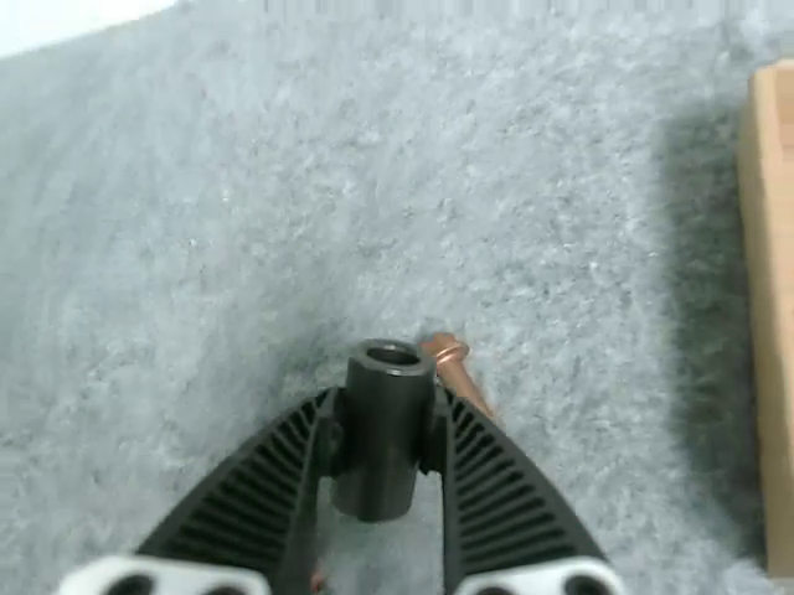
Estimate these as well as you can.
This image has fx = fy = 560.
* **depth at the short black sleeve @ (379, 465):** 11.1 centimeters
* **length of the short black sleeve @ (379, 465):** 3.7 centimeters
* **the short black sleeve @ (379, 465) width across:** 1.8 centimeters
